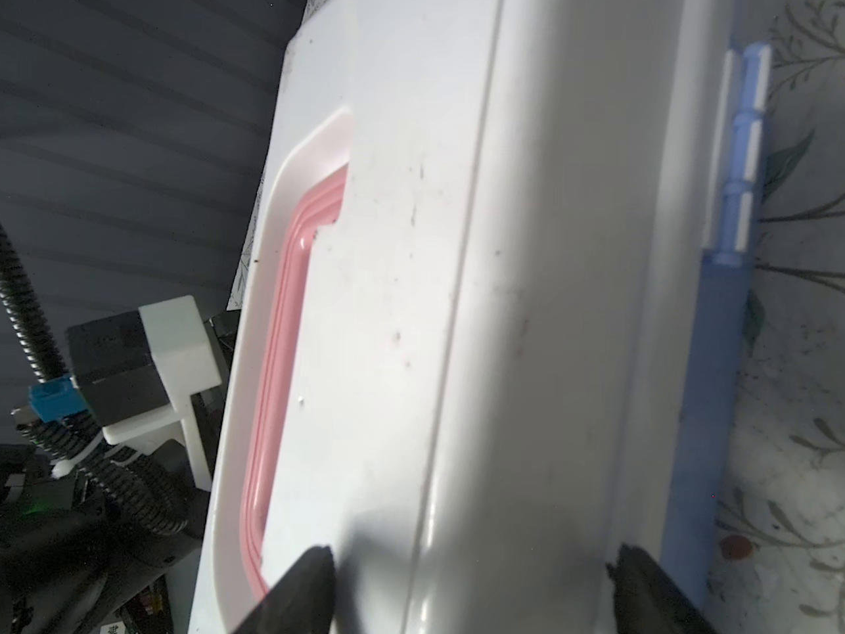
the 3d offset from hand to the pink handle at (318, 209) in hand frame
I need it in millimeters. Answer: You'd move 49mm left, 54mm up and 79mm forward.
